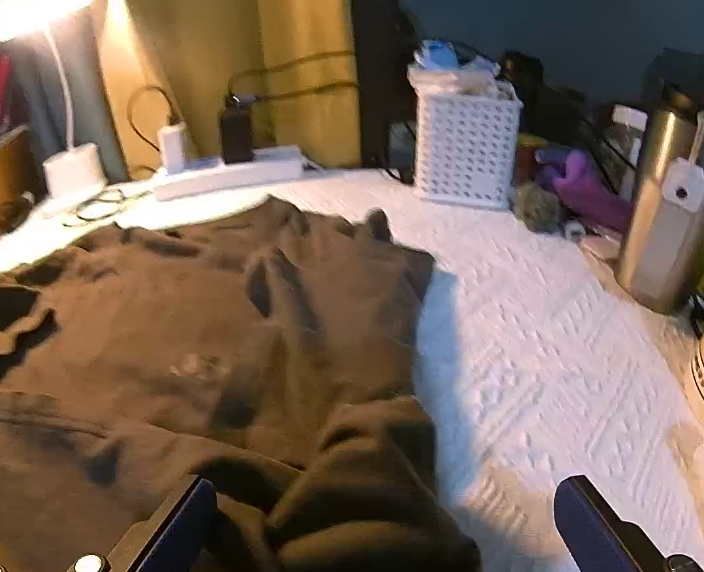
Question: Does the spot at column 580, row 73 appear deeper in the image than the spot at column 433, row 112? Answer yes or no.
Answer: Yes

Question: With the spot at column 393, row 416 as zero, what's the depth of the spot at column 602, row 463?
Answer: 22 mm

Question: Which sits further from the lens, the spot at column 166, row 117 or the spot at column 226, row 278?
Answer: The spot at column 166, row 117

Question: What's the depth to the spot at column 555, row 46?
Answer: 545 mm

